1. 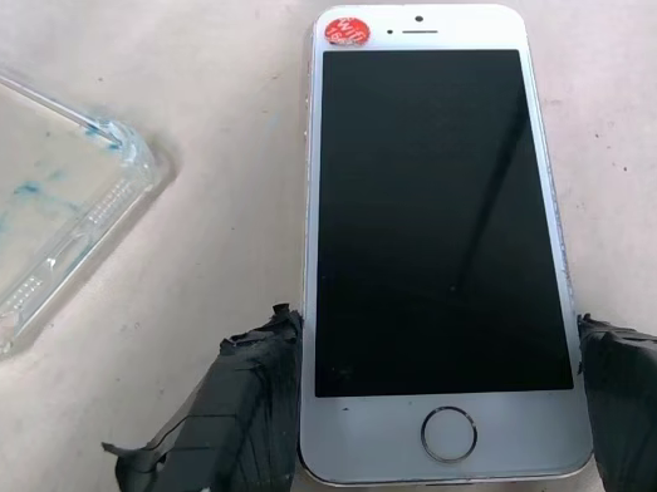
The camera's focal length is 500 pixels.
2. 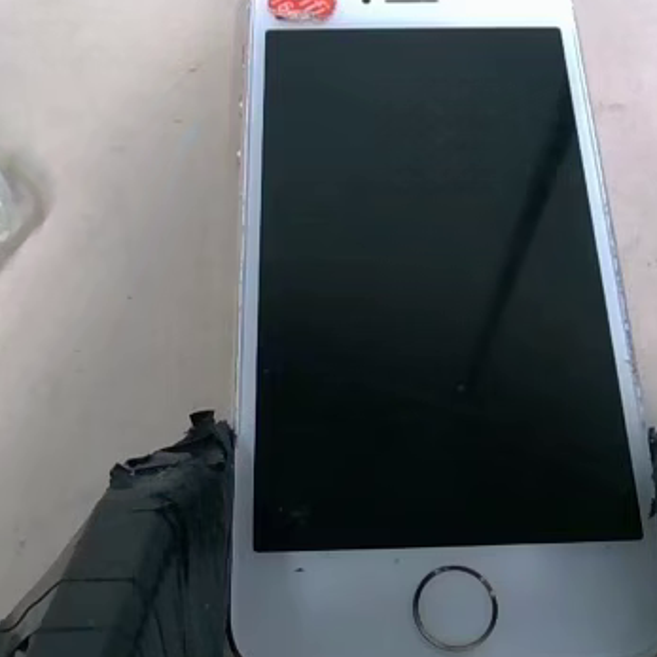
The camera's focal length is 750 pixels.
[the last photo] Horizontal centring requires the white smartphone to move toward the left.
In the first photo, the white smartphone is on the right.
